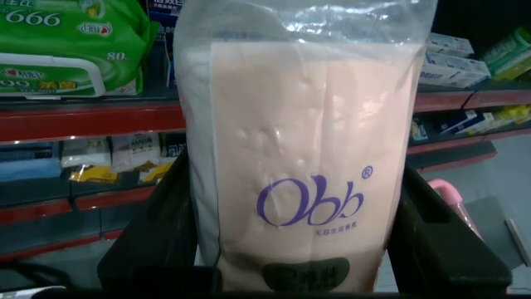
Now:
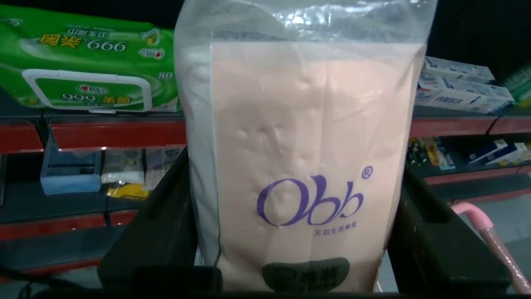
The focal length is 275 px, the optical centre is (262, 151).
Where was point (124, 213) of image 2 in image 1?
[91, 198]
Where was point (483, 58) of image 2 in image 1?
[464, 30]
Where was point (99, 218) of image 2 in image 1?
[66, 203]
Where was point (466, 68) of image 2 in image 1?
[447, 41]
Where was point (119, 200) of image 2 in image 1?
[84, 184]
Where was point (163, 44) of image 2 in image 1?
[110, 17]
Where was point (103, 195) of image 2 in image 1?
[65, 180]
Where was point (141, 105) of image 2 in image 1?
[91, 89]
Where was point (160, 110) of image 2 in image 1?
[116, 94]
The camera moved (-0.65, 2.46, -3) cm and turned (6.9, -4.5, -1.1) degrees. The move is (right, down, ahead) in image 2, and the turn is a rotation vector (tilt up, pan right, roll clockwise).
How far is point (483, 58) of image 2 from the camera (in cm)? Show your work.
In image 1: (464, 30)
Lens distortion: small
Without the rotation = (464, 30) rotated by (-6.9, 4.5, 1.1) degrees = (491, 66)
Shift in x = 491 - 483 = 8 px, too small to triangulate
Depth: about 61.8 cm
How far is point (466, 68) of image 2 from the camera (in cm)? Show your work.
In image 1: (447, 41)
Lens distortion: small
Without the rotation = (447, 41) rotated by (-6.9, 4.5, 1.1) degrees = (474, 76)
Shift in x = 474 - 466 = 8 px, too small to triangulate
Depth: about 57.8 cm
